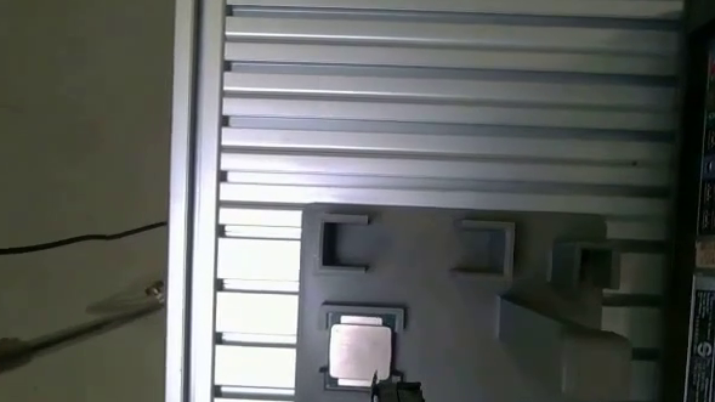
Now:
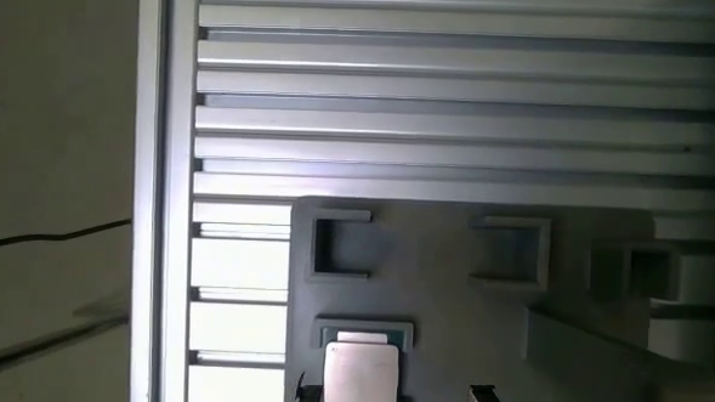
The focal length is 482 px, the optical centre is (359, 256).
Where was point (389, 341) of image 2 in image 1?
[383, 324]
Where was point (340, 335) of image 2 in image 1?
[343, 319]
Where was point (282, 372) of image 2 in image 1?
[294, 350]
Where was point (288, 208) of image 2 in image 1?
[299, 212]
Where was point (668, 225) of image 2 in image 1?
[618, 227]
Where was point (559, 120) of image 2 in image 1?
[527, 139]
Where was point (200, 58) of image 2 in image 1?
[226, 87]
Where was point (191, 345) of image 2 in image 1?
[217, 328]
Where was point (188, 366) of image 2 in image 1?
[215, 346]
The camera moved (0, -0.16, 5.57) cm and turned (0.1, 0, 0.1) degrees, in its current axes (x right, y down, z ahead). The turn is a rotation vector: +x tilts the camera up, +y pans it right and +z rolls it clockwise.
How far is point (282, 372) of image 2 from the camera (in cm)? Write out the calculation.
Same point in image 1: (294, 350)
Lens distortion: small
Corrected for the turn = (294, 350) rotated by (-0.1, 0, -0.1) degrees = (294, 351)
Parallax in y = 351 - 372 = -21 px
Pixels from centre = 351 - 256 = 95 px
Depth = (focal length * move down - pixels from centre * move ahead) / parallax = (482 * (-0.16) - 95 * 5.57) / (-21) = (-77.12 - 529.15) / (-21) = -606.27 / (-21) = 28.9 cm
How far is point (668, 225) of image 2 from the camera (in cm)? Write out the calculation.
Same point in image 1: (618, 227)
Lens distortion: small
Corrected for the turn = (618, 227) rotated by (-0.1, 0, -0.1) degrees = (618, 227)
Parallax in x = 618 - 668 = -50 px
Pixels from centre = 618 - 359 = 259 px
Depth = (focal length * move right - pixels from centre * move ahead) / parallax = (482 * 0 - 259 * 5.57) / (-50) = (0 - 1442.63) / (-50) = -1442.63 / (-50) = 28.9 cm
